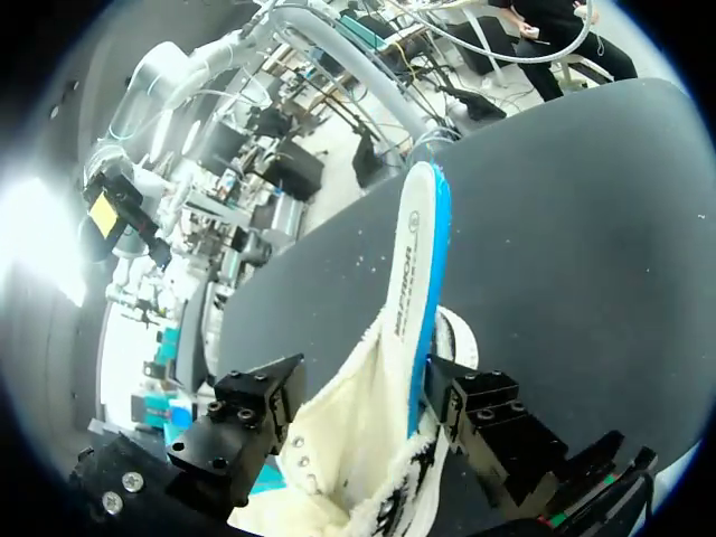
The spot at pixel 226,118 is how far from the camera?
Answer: The camera is 344.4 cm from the spot at pixel 226,118.
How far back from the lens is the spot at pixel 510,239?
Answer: Maybe 16.4 cm.
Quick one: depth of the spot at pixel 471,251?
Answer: Roughly 18.6 cm.
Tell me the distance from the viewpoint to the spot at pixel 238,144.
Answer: 168.4 cm from the camera.
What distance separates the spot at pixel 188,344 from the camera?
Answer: Around 110.6 cm.
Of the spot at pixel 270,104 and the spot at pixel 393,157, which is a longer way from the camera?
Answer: The spot at pixel 270,104, it's more distant.
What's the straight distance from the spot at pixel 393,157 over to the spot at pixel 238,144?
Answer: Looks like 156.0 cm.
